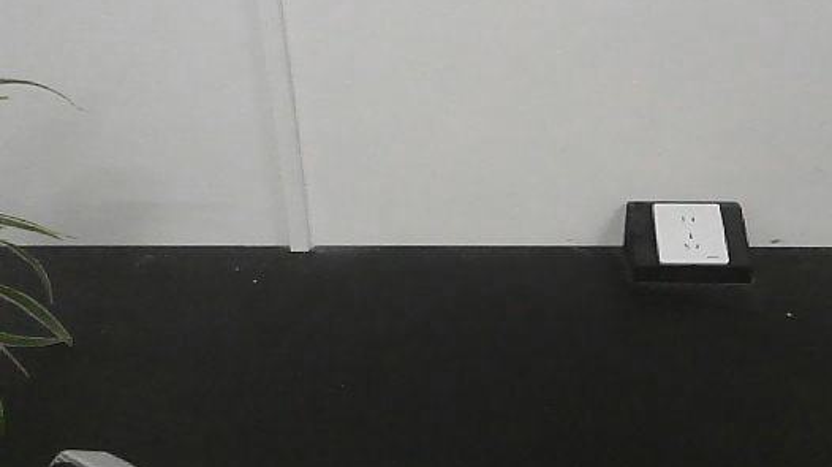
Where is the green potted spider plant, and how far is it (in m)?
(19, 331), 0.869 m
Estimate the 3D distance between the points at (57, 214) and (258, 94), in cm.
33.6
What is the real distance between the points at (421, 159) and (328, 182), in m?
0.127
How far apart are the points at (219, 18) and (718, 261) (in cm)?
67.4
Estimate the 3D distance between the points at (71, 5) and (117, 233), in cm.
31.1
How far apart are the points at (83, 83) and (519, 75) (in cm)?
54.0
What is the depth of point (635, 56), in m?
0.941
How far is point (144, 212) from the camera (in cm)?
104.7
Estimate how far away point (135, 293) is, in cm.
96.5
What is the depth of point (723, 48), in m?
0.936
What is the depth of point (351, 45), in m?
0.936
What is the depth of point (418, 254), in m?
1.026
